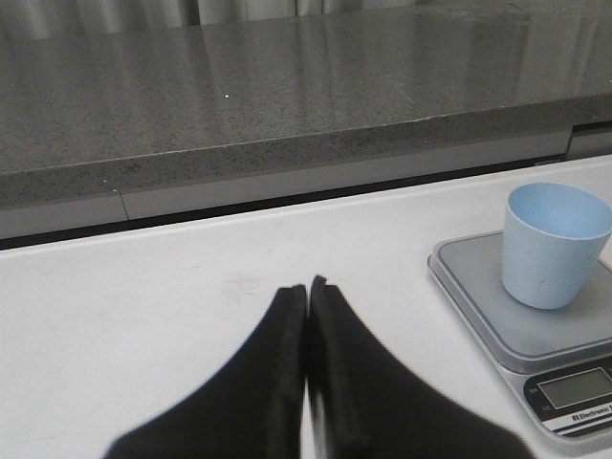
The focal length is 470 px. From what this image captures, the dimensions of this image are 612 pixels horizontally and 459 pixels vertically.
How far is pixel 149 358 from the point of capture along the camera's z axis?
0.41m

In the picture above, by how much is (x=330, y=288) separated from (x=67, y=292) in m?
0.44

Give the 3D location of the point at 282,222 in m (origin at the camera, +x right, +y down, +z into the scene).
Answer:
(-0.029, 0.017, 0.566)

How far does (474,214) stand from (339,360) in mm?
518

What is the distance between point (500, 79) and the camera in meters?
0.66

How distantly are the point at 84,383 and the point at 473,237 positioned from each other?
37.4cm

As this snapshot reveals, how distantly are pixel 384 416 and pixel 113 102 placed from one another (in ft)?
2.21

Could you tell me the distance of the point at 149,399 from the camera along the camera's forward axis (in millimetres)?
374

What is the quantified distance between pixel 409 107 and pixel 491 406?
1.193 feet

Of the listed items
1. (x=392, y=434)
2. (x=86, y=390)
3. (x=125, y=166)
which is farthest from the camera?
(x=125, y=166)

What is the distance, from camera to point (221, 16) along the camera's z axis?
40.76 inches

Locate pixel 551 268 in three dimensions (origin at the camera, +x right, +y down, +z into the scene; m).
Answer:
(0.182, 0.045, 0.352)

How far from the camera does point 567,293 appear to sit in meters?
0.37

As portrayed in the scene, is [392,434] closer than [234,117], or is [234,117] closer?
[392,434]

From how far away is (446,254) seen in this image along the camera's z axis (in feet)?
1.46

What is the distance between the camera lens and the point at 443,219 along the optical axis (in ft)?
1.82

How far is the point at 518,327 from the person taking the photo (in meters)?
0.37

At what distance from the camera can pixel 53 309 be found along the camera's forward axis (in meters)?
0.46

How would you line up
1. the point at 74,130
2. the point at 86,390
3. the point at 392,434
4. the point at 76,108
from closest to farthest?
the point at 392,434
the point at 86,390
the point at 74,130
the point at 76,108

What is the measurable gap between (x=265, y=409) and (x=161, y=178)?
1.639ft

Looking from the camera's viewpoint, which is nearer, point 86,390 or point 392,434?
point 392,434

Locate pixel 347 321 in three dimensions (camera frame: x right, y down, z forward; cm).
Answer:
(0.8, 2.4, 9.8)

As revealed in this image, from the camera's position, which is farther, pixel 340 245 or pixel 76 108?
pixel 76 108
